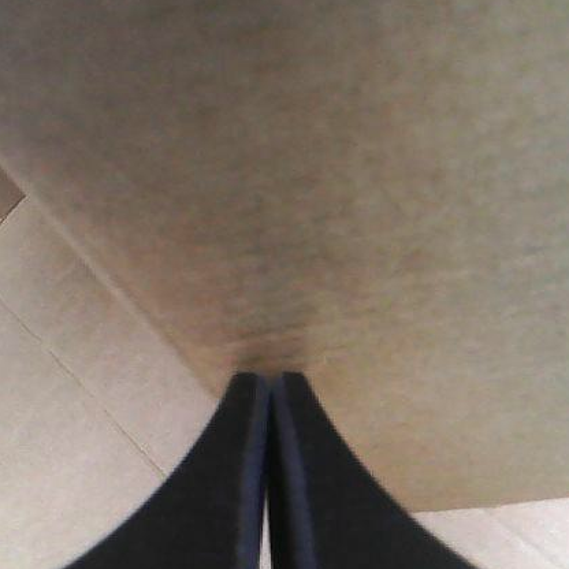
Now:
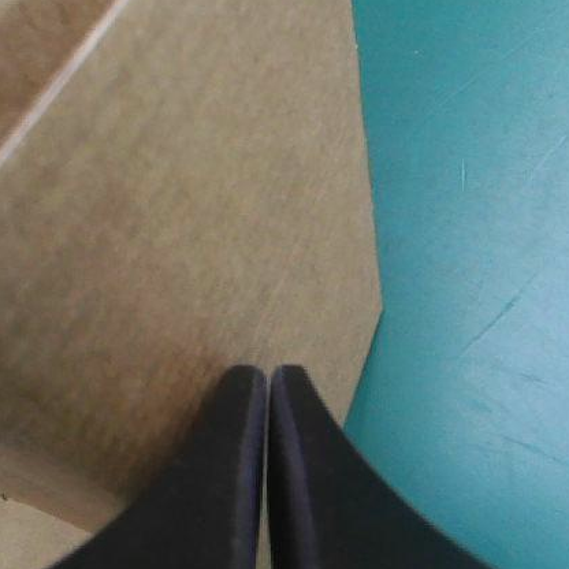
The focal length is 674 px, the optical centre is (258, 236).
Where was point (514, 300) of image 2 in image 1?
out of view
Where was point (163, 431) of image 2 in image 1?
moved
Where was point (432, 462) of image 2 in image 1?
out of view
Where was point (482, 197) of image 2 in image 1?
out of view
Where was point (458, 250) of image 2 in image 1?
out of view
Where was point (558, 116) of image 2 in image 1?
out of view
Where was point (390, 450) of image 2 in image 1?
out of view
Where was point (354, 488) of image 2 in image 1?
on the gripper
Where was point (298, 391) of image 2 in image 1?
on the gripper
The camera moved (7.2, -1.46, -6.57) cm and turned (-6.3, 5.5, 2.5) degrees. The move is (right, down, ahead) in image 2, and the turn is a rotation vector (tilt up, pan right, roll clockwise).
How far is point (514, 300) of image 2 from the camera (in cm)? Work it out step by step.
Same point in image 1: out of view, so can't triangulate
Depth by eye ≈ 23.7 cm
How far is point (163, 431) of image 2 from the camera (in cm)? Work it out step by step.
Same point in image 1: it moved, so can't triangulate
Depth by eye ≈ 10.5 cm
